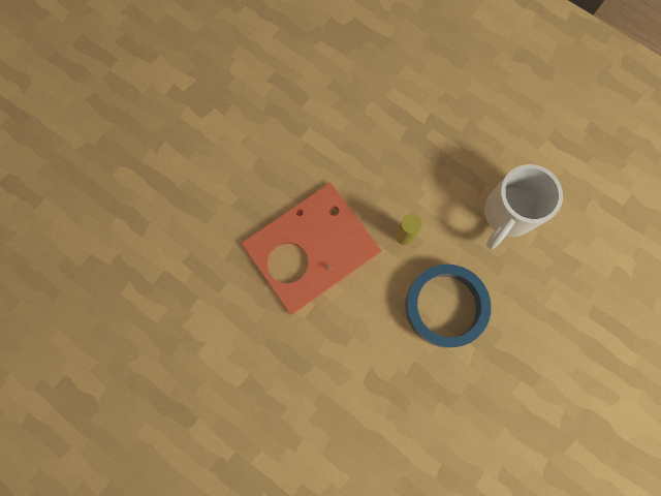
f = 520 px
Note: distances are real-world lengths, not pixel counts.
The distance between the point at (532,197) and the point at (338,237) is 253 millimetres.
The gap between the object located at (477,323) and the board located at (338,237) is 55 millimetres.
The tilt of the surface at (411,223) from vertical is 90°.
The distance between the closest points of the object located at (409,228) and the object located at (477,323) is 41 millimetres.
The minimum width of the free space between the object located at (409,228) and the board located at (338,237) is 25 millimetres.
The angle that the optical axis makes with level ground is 78°.
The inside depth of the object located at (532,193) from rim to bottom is 66 millimetres.
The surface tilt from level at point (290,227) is 0°.
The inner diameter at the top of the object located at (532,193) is 61 millimetres.
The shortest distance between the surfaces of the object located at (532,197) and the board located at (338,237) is 127 millimetres.
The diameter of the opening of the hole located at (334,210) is 13 millimetres.
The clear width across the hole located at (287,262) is 52 millimetres.
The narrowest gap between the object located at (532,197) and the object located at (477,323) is 34 millimetres.
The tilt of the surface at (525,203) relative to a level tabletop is 0°.
